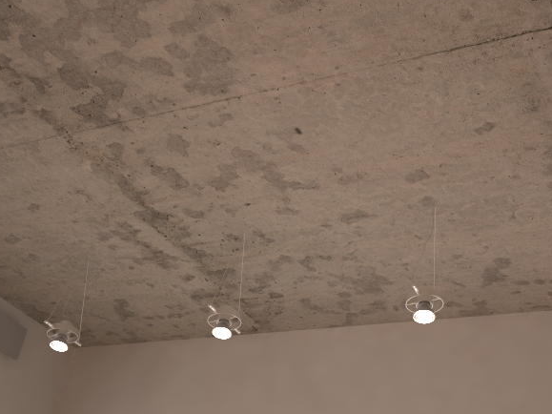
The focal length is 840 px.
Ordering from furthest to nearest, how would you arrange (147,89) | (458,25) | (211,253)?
(211,253), (147,89), (458,25)

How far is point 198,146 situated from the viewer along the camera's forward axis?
10.1 feet

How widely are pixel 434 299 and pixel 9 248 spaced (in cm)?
208

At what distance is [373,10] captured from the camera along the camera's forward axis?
7.96ft

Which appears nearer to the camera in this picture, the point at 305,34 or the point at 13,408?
the point at 305,34

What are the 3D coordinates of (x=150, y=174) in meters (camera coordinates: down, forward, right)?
(-0.12, 3.27, -0.47)

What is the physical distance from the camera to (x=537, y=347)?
350cm

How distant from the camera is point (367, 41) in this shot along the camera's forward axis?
8.27 ft

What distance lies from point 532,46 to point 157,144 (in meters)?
1.36

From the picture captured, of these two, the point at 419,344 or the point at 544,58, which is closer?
the point at 544,58

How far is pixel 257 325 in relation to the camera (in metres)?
4.20

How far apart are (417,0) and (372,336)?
1.95m

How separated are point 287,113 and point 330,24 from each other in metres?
0.42

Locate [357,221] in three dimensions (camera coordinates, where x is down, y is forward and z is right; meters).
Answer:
(0.06, 3.28, 0.32)

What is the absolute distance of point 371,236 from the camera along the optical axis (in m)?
3.35

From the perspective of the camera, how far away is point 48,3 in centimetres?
265

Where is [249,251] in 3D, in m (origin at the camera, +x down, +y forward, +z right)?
(0.19, 3.61, -0.11)

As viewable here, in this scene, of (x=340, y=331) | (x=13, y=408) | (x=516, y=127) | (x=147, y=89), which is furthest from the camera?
(x=13, y=408)

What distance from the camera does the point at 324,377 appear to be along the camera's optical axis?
392 centimetres

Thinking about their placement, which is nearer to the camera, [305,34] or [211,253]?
[305,34]

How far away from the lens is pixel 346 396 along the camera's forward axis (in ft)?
12.5

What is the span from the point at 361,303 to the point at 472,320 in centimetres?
51

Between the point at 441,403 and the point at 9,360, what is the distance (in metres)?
2.27
